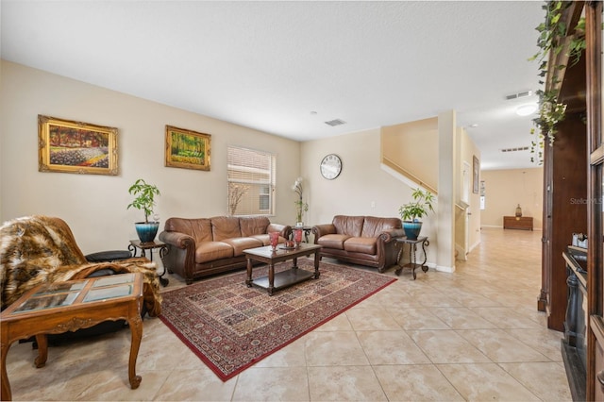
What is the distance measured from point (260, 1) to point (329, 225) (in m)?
4.06

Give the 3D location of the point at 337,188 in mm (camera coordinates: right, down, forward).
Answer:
(813, -293, 5852)

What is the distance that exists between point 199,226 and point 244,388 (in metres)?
3.14

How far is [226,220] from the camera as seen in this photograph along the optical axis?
4695 millimetres

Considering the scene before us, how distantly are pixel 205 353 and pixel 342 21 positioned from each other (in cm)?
289

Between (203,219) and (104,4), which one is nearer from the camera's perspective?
(104,4)

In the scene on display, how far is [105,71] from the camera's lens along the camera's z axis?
9.83ft

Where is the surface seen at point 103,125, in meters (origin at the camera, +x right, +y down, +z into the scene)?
(-2.69, -1.03, 3.46)

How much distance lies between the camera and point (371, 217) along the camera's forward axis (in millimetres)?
5102

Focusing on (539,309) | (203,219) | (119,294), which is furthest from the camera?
(203,219)

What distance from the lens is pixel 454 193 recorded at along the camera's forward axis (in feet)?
14.4

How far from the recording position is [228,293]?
3129 millimetres

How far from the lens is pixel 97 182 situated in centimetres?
341

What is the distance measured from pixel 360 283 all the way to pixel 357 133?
330 centimetres

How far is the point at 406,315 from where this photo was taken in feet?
8.57

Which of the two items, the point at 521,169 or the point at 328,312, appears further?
the point at 521,169

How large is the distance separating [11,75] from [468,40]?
4.79m

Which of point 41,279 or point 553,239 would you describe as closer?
point 41,279

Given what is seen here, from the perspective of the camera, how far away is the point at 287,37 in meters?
2.36

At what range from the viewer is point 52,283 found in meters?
1.82

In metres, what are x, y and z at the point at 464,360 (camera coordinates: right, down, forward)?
(1.19, 1.17, 1.87)

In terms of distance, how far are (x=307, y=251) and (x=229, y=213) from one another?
7.04 feet

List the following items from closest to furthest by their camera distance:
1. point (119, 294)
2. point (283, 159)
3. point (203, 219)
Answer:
point (119, 294) < point (203, 219) < point (283, 159)
